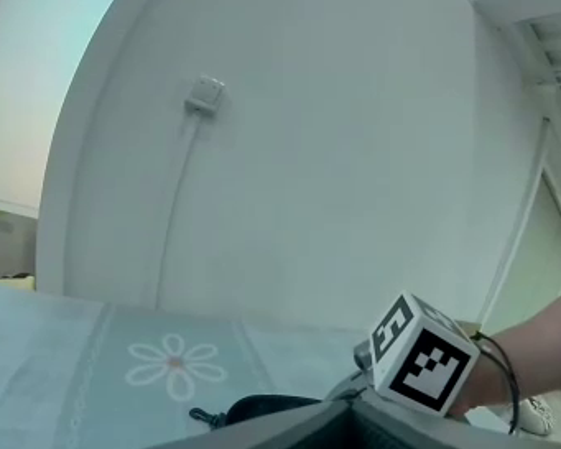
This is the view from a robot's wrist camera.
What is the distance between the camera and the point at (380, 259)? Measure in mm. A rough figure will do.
936
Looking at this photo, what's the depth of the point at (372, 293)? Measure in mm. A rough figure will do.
950
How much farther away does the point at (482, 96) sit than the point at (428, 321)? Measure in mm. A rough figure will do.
825
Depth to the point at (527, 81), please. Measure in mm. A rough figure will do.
1051
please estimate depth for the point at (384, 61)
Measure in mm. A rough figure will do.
819
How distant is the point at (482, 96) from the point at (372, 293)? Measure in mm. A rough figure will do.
1150
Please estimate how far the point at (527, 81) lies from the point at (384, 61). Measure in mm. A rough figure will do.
1221
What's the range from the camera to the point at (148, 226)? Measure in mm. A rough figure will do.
716
